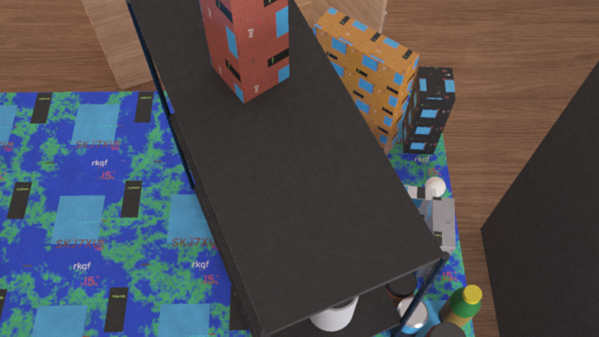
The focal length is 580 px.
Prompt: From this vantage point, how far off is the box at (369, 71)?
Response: 106.4 cm

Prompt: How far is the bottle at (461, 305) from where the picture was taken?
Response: 100.8 cm

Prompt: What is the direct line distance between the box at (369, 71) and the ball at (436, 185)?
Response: 30.4 cm

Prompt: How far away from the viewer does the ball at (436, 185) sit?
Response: 121.3 cm

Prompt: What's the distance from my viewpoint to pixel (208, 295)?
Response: 114.1 cm

